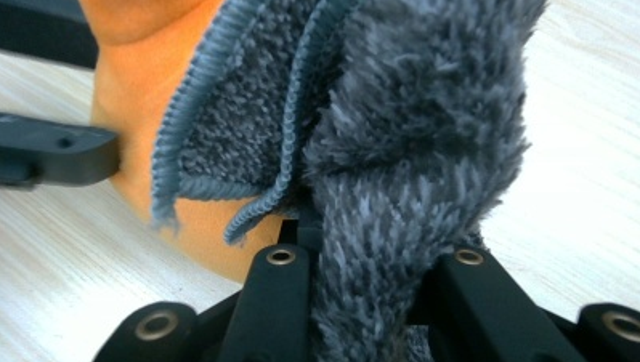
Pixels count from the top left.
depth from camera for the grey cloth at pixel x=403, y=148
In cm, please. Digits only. 6.9
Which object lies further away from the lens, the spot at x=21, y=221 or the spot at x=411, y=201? spot at x=21, y=221
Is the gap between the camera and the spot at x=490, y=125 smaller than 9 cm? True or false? true
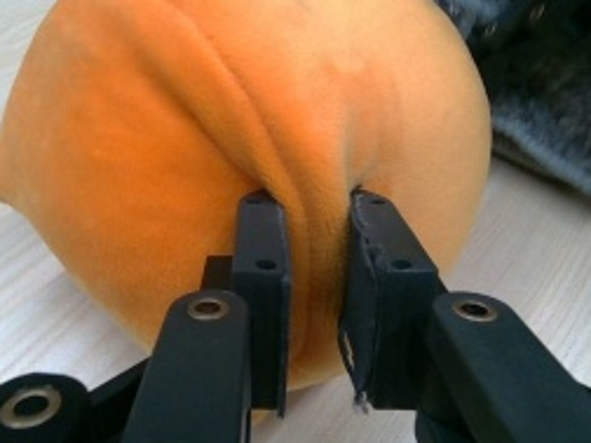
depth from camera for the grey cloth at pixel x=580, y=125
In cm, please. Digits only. 18.9
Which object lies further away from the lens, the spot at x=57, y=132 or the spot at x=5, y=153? spot at x=5, y=153
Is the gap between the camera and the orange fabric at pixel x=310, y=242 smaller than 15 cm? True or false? true
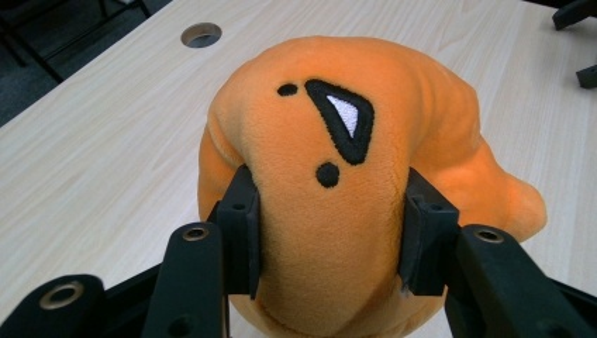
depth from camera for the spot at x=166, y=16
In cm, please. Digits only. 39.6
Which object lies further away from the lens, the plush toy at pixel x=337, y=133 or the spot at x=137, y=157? spot at x=137, y=157
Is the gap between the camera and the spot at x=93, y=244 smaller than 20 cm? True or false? false
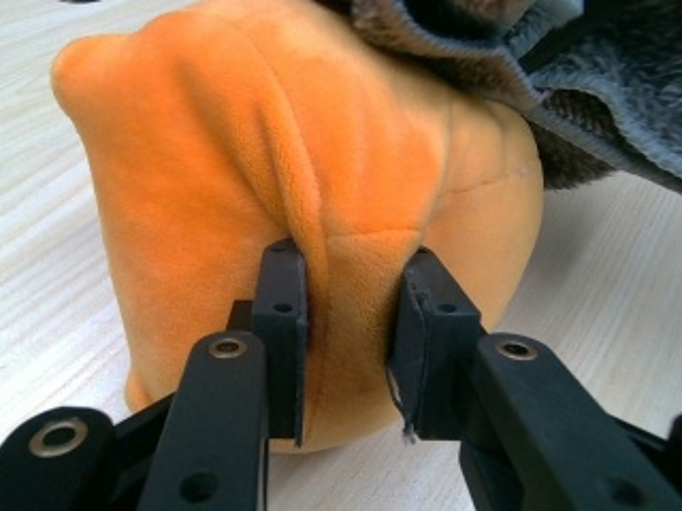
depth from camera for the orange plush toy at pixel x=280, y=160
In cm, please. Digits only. 8.8
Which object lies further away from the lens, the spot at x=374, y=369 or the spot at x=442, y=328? spot at x=374, y=369
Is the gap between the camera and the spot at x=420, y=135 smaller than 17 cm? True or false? true
